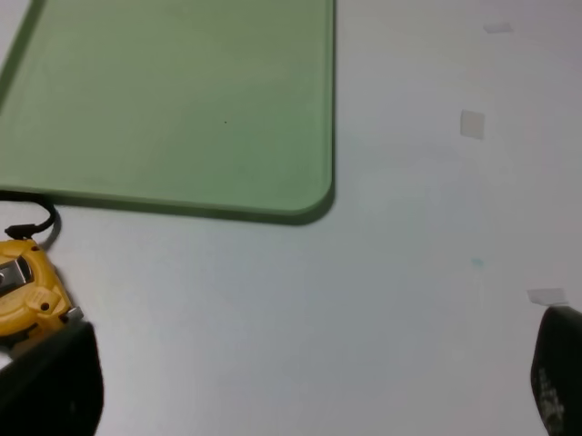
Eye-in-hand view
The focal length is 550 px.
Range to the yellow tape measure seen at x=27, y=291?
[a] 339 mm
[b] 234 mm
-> a
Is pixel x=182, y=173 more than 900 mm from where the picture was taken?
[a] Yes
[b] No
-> b
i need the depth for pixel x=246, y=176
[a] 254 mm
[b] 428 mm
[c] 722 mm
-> b
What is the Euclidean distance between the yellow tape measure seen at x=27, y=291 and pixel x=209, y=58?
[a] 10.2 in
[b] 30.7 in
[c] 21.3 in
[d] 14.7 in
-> a
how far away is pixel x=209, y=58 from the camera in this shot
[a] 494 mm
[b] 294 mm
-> a
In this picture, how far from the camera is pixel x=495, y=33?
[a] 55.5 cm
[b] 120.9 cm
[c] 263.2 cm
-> a
